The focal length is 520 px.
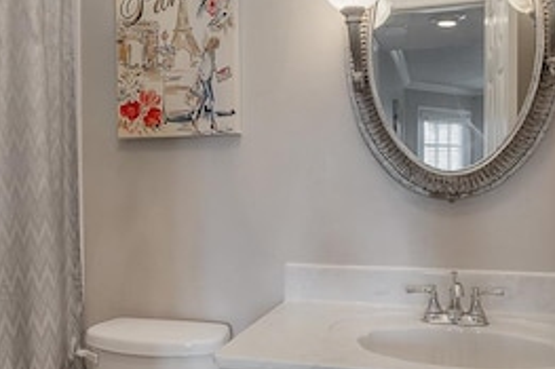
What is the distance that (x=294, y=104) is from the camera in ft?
5.04

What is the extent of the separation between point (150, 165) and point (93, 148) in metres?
0.22

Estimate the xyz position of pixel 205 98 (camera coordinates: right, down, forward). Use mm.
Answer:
(-218, -256, 1584)

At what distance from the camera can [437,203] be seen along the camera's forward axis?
1426 mm

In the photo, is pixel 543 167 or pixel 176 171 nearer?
pixel 543 167

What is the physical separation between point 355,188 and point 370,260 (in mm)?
207

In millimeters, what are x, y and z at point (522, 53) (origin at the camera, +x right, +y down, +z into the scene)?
(626, -331, 1363)

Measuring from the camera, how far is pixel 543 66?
1339mm

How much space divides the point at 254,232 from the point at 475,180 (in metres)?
0.64

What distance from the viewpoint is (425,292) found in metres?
1.40

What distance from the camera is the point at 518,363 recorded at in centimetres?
119

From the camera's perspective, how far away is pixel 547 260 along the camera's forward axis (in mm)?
1349

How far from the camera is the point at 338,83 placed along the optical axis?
4.91 feet

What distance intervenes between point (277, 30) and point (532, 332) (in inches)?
41.5

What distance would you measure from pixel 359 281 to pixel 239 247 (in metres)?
0.37

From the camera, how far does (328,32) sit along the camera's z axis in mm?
1509

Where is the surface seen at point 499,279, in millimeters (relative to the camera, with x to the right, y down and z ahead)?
(580, 253, 1367)

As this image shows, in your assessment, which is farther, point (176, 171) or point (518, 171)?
point (176, 171)

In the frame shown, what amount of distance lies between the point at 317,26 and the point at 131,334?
1026 millimetres

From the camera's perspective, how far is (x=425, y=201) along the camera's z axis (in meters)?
1.44

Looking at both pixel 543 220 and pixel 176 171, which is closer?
pixel 543 220
